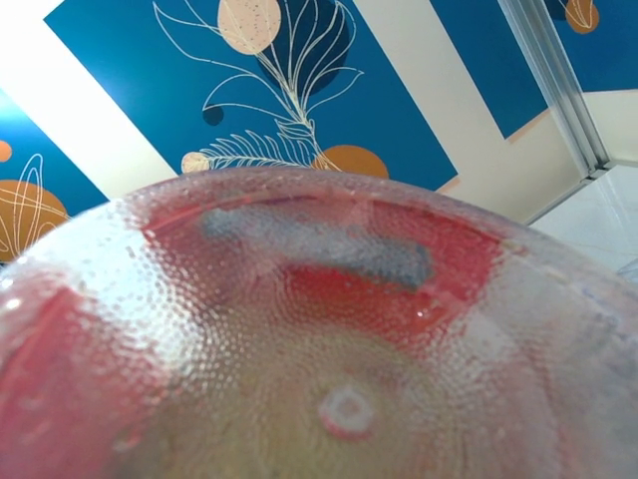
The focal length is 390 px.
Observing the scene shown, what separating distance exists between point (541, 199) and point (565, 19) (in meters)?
0.318

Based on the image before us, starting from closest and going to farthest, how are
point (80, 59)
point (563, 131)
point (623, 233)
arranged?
point (623, 233), point (80, 59), point (563, 131)

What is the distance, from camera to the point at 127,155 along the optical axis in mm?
660

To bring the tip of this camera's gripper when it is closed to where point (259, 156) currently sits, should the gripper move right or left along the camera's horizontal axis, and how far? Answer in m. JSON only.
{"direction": "left", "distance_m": 0.101}

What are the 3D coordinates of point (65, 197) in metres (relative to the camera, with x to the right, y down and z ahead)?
(-0.433, -0.073, 0.668)

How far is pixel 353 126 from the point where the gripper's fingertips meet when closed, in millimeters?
644

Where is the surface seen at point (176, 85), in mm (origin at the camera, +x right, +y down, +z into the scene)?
(-230, -253, 638)

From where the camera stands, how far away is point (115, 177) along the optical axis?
668mm

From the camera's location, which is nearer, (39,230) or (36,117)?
(36,117)

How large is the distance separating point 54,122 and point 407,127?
1.954 feet

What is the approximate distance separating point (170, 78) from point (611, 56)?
0.686 meters

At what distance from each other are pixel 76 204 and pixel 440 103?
2.178 ft

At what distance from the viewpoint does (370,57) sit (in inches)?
26.00

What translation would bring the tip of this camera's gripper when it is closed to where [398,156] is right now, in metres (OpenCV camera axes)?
(0.147, -0.186, 0.623)

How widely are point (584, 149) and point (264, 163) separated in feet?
1.990

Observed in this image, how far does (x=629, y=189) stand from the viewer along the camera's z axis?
616mm

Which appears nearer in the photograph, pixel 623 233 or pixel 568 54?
pixel 623 233

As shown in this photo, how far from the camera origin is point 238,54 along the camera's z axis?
636 mm

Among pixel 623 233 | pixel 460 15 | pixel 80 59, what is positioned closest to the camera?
pixel 623 233

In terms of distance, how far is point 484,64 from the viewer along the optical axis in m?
0.687

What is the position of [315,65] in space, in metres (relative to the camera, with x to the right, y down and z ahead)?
(-0.002, -0.291, 0.654)

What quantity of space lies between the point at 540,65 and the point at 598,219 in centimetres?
29.2

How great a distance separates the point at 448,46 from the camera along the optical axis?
670mm

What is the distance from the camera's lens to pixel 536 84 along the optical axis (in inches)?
27.91

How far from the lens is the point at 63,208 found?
674 mm

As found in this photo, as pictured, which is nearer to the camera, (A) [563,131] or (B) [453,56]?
(B) [453,56]
